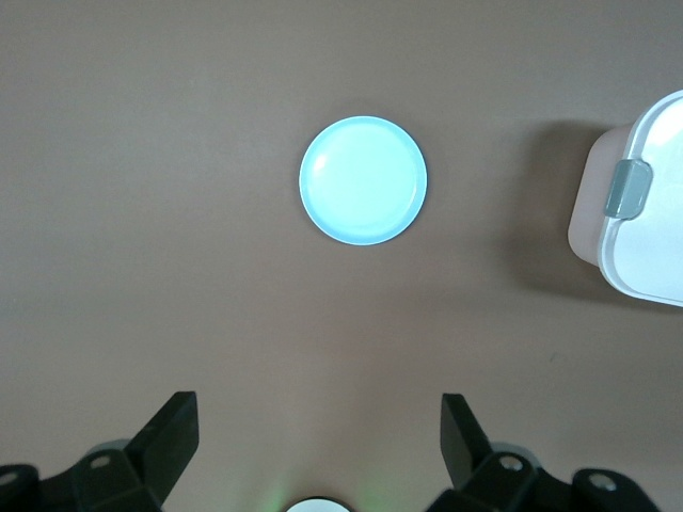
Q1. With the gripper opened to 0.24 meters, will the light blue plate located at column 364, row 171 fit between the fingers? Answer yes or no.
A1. yes

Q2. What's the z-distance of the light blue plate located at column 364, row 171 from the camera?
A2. Roughly 61 centimeters.

